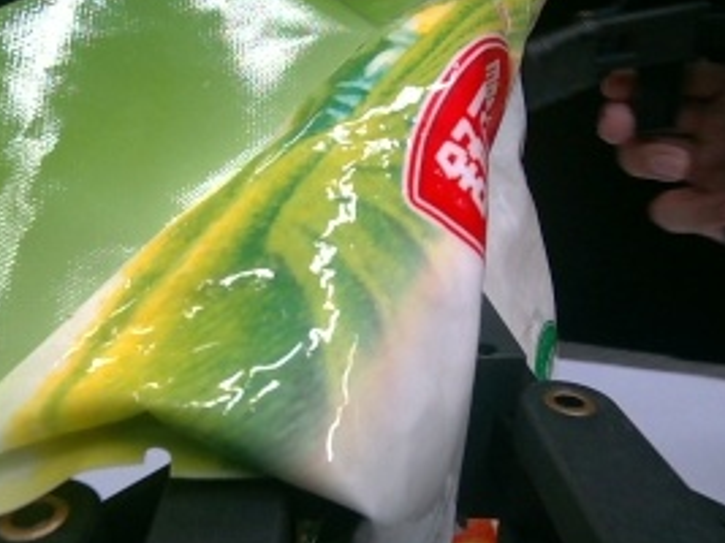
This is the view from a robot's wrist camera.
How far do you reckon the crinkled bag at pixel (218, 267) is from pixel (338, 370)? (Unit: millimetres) around 19 mm
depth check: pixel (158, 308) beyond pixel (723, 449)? no
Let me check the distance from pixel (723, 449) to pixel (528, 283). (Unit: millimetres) around 425 mm
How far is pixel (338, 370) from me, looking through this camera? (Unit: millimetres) around 63 mm
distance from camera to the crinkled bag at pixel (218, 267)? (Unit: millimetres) around 69 mm
